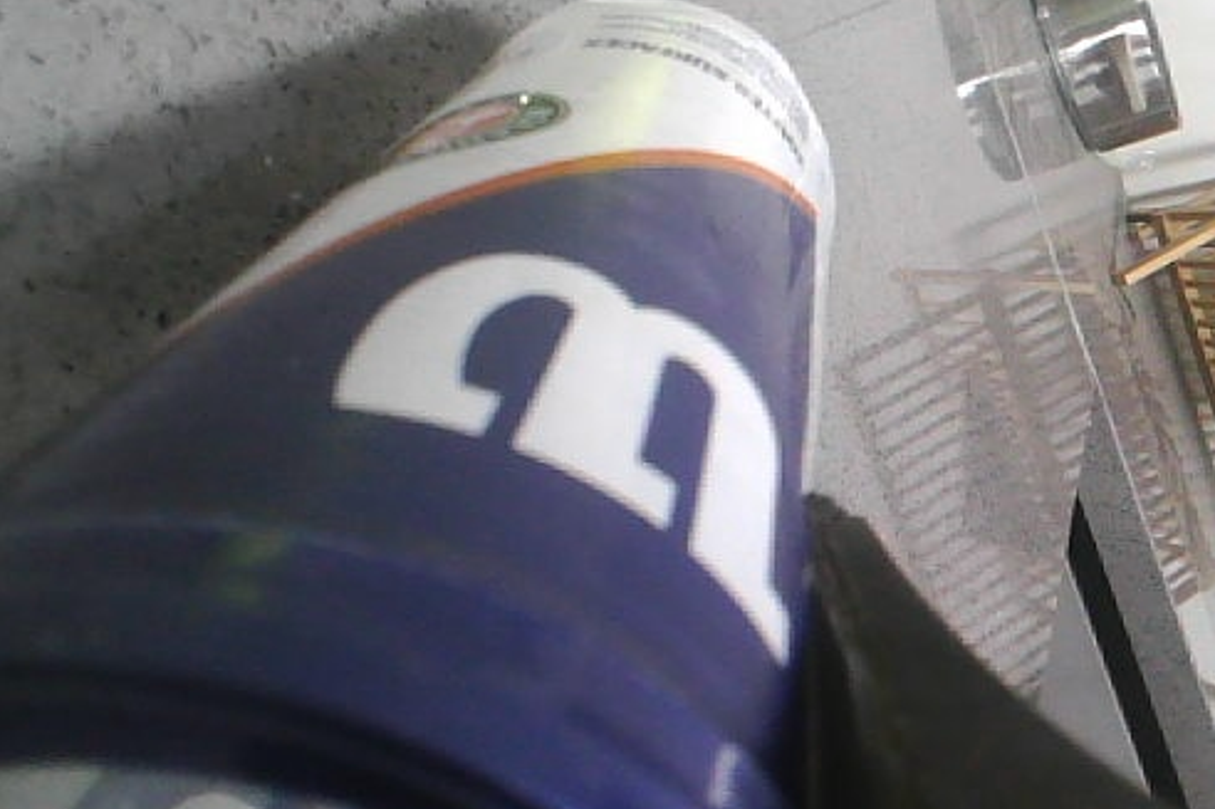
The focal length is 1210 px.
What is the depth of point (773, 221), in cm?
15.1
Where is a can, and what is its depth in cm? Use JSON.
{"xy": [436, 533], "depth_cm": 8.1}
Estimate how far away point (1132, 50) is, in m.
1.006
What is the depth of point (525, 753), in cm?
7.2
